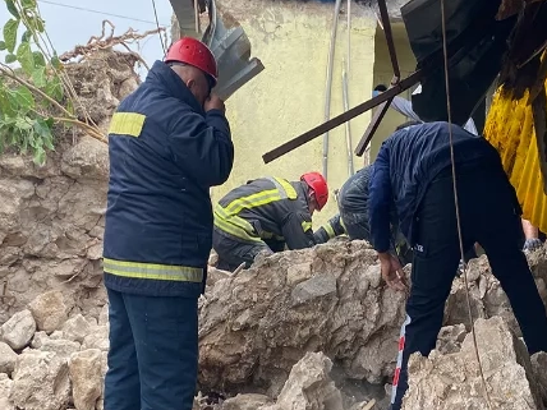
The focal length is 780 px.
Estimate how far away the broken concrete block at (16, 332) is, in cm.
478.5
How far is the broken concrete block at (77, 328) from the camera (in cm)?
491.4
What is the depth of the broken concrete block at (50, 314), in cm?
507.8
